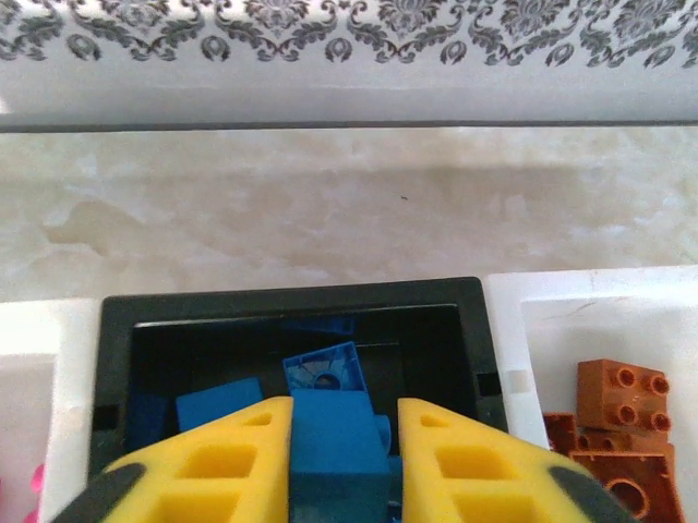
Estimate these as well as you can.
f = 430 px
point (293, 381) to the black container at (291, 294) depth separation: 4.3 centimetres.
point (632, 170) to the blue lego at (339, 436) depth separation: 17.2 centimetres.
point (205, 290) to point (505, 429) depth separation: 8.2 centimetres.
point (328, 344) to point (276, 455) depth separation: 11.1 centimetres.
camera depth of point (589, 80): 24.5 centimetres.
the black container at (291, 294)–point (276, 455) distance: 7.0 centimetres.
